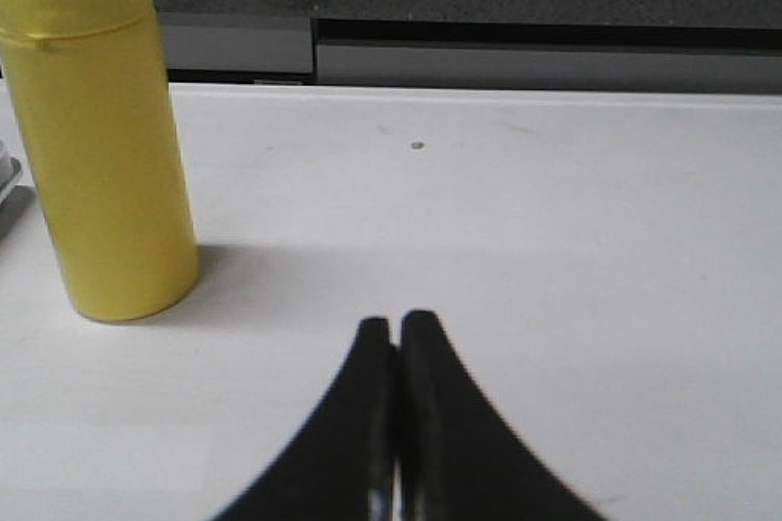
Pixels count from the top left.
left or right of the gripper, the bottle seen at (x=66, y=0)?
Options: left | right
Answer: left
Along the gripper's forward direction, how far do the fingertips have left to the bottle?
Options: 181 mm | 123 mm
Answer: 181 mm
